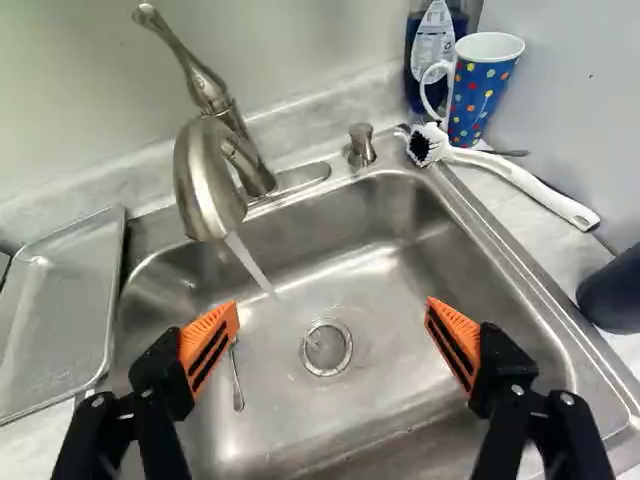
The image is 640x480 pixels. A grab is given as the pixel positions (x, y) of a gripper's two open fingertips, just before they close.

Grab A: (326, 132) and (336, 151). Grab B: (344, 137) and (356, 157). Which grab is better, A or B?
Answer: B

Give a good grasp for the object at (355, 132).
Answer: [[344, 147], [378, 143]]

